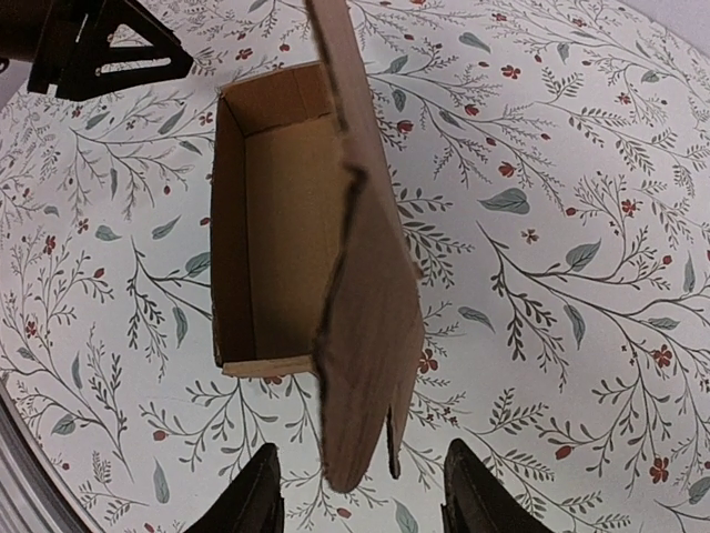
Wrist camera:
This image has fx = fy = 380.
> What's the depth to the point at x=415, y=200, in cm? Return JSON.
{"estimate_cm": 24}
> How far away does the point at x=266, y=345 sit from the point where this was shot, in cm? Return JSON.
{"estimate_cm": 22}
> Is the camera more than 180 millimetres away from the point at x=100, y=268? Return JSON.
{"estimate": true}
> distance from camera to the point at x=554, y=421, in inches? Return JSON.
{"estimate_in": 7}
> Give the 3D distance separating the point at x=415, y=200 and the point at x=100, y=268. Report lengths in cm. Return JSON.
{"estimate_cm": 24}
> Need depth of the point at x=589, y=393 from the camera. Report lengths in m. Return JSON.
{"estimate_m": 0.19}
